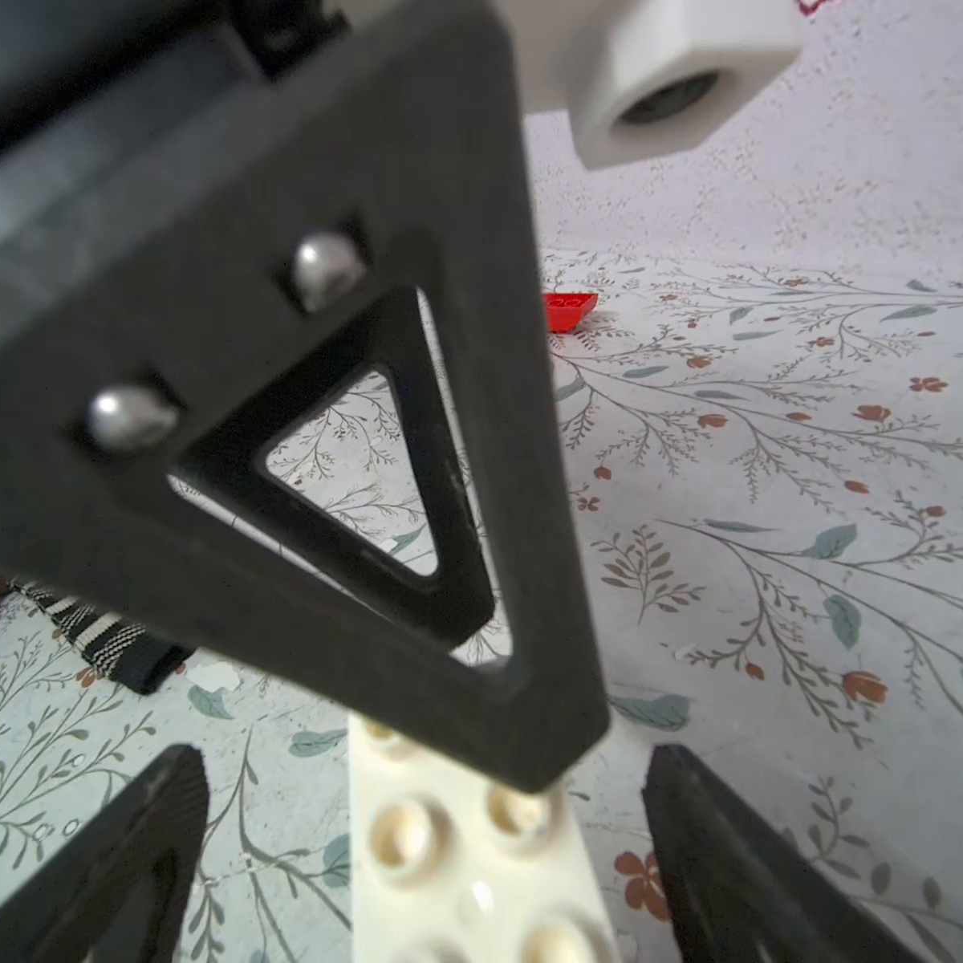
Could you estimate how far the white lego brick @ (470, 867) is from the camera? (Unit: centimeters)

7.2

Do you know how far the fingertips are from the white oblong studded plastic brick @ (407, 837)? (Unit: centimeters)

1.9

